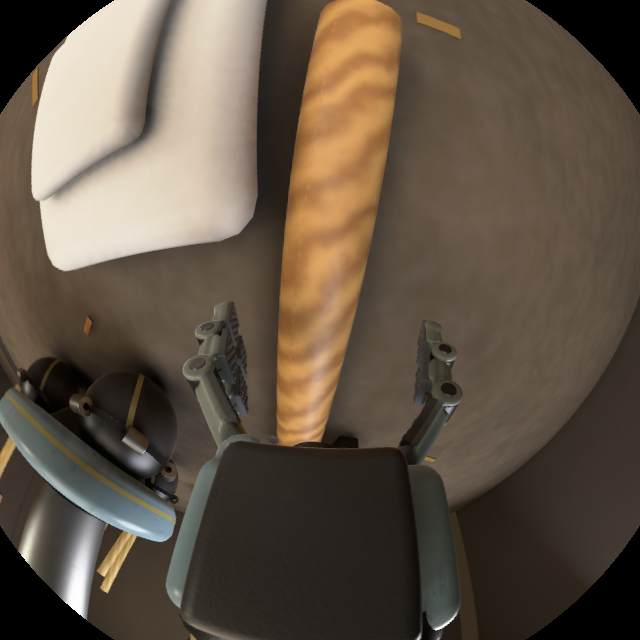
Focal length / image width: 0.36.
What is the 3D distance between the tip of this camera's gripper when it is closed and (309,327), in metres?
0.040

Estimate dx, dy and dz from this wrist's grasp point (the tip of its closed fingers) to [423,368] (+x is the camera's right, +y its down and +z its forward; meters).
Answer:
(0.043, 0.016, -0.046)

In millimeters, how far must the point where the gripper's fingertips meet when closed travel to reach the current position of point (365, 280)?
110

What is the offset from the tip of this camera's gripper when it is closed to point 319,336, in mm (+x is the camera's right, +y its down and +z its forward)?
(-6, 6, 41)

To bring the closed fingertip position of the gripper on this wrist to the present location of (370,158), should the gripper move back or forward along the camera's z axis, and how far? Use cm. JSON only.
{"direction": "back", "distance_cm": 2.5}

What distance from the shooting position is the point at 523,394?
1.205ft

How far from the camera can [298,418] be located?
247mm

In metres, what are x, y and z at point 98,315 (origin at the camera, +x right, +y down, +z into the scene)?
(-0.366, -0.007, 0.253)

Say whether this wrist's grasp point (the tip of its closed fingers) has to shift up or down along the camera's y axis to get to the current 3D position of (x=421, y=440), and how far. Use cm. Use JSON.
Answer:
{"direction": "down", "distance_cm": 3.6}

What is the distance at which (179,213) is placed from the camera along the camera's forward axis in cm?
12.5

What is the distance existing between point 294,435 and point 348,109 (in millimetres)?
331

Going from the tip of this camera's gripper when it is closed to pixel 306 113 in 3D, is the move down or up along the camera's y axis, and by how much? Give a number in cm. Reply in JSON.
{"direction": "up", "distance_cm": 14.7}

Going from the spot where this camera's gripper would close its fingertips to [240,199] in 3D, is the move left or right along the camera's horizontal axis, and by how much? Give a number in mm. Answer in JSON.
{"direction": "left", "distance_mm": 61}

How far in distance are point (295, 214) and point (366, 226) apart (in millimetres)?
51

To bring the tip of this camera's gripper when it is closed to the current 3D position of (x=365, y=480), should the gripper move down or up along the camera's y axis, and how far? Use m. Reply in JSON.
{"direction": "down", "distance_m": 0.016}

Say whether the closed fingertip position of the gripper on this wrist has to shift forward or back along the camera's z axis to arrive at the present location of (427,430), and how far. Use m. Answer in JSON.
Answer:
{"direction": "back", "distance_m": 0.074}

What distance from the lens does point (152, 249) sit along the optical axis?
0.515ft

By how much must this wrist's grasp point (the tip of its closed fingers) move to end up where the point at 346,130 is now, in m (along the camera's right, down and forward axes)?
(0.010, -0.125, -0.038)

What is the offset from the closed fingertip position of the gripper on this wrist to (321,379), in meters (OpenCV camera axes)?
(-0.005, 0.050, 0.070)
